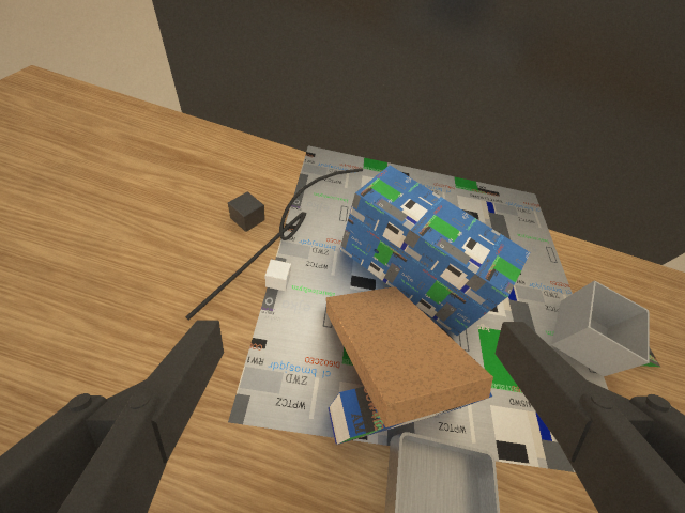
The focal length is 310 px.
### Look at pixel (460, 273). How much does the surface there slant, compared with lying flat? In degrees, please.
About 90 deg.

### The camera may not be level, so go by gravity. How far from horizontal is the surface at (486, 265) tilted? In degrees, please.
About 0 deg.

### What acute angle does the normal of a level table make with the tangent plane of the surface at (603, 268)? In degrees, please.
About 90 deg.

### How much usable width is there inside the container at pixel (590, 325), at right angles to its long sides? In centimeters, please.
About 6.3 centimetres.

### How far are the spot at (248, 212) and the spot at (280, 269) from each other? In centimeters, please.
About 9.2 centimetres.

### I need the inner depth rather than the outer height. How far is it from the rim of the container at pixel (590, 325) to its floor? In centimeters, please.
About 5.6 centimetres.

